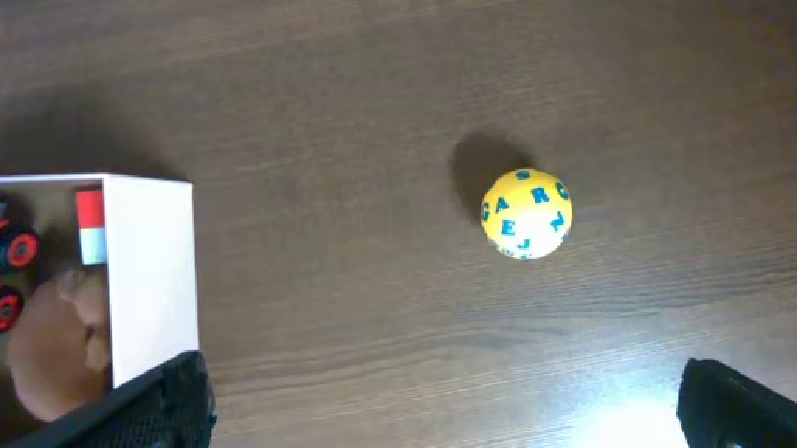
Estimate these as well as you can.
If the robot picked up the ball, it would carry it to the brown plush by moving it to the left in the frame.
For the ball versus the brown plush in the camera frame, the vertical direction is up.
